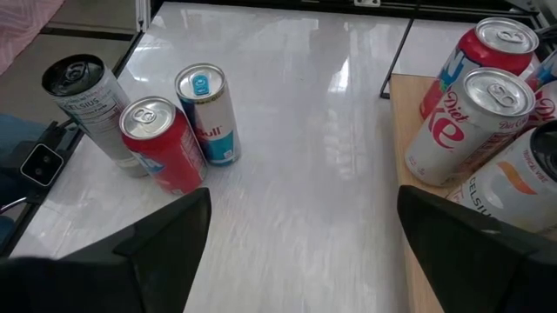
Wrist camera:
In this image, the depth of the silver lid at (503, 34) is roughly 10.8 in.
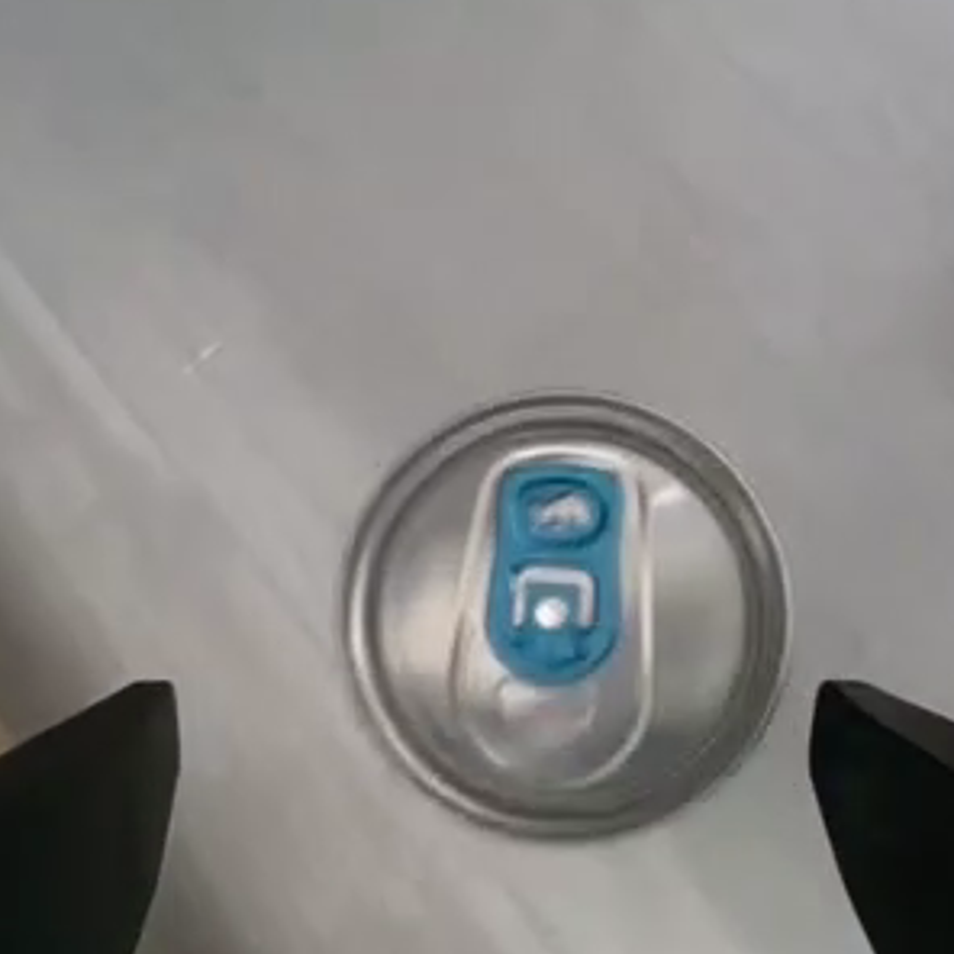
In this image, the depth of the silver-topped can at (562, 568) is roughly 10.0 in.
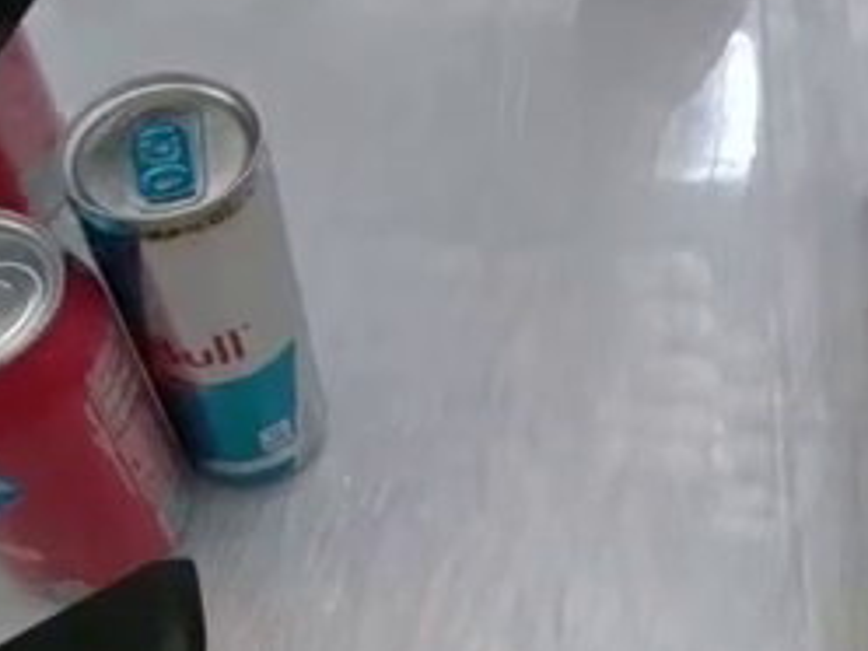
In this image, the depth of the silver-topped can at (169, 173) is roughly 11.1 in.
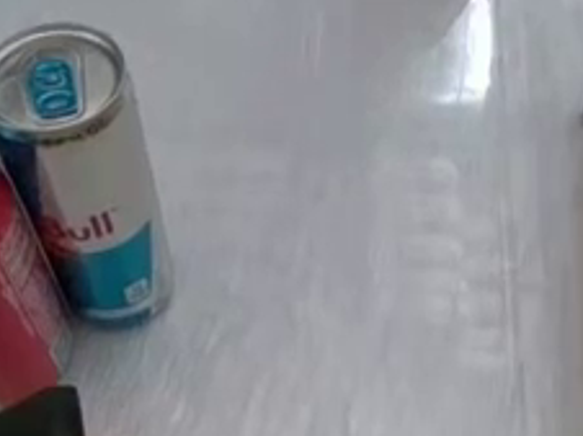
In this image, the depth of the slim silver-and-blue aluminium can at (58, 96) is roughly 11.0 in.
